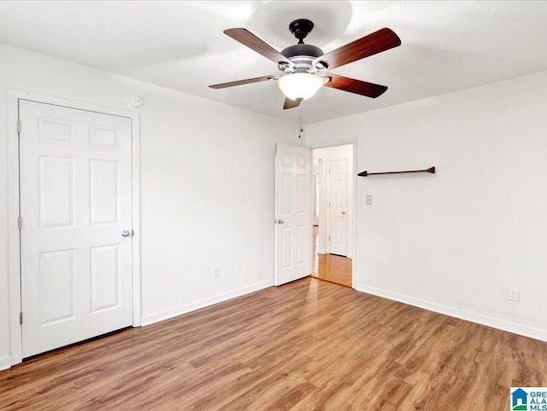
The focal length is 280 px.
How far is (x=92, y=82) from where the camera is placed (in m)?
2.49

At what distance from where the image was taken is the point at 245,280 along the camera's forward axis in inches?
150

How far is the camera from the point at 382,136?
3.73 meters

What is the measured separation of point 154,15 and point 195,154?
5.20ft

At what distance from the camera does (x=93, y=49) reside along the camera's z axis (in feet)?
7.12

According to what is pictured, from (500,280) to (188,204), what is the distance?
3.33m

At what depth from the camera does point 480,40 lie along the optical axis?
2100mm

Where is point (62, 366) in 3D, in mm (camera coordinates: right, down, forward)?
(-1634, 1245, 2146)

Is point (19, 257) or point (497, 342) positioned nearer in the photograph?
point (19, 257)

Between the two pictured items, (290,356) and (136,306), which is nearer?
(290,356)

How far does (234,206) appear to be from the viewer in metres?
3.65

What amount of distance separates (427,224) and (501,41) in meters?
1.89

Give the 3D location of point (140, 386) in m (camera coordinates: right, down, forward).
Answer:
(-0.93, 1.26, 1.95)

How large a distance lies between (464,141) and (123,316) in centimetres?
394

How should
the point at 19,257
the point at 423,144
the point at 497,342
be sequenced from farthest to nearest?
1. the point at 423,144
2. the point at 497,342
3. the point at 19,257

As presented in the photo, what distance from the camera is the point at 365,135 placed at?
3.88 metres

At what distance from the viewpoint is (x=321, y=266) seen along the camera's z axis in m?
5.24

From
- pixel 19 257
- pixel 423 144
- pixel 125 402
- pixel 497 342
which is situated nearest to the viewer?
pixel 125 402

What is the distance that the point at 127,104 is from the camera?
271 cm

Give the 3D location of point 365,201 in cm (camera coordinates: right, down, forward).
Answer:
(125, -5, 390)

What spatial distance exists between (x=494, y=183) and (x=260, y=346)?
278 centimetres

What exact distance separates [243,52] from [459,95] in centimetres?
240
